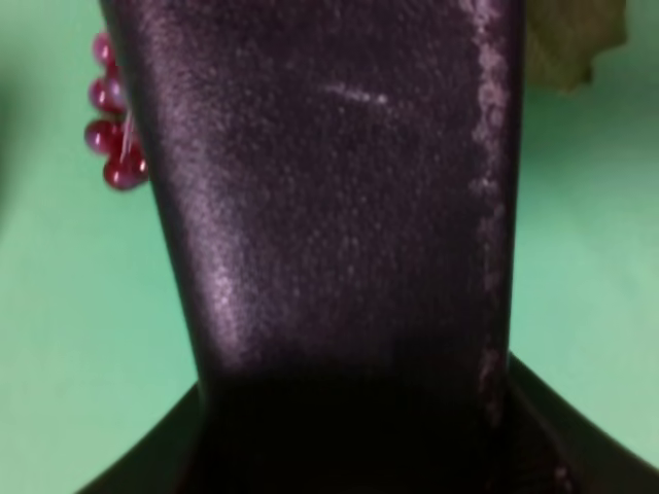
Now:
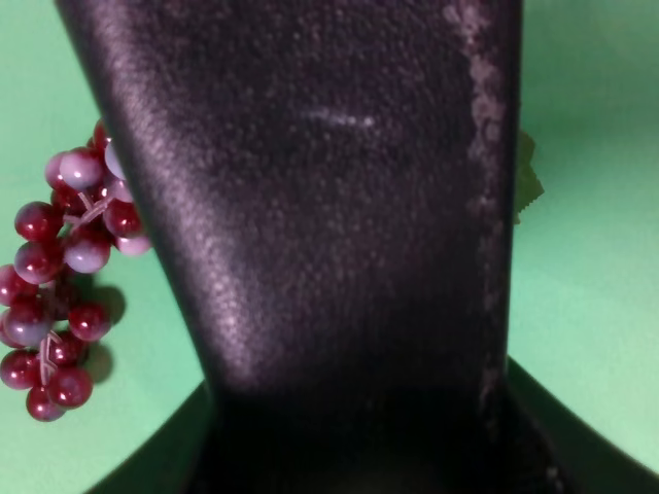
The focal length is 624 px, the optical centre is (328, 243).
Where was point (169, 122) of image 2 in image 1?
moved
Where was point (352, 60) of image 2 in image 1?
moved
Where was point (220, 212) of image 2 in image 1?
moved
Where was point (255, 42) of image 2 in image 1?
moved
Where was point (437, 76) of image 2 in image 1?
moved
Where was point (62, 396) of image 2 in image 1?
[140, 163]
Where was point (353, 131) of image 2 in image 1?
moved
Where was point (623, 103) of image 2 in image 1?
out of view
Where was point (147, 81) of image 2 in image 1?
moved
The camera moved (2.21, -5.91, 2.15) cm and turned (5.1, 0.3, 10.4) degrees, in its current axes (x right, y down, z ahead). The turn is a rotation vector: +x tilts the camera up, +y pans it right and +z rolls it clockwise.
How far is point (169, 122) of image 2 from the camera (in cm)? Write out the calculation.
Same point in image 1: it moved, so can't triangulate
Depth by eye ≈ 7.6 cm
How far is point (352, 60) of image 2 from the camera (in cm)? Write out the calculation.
Same point in image 1: it moved, so can't triangulate
Depth by eye ≈ 7.4 cm
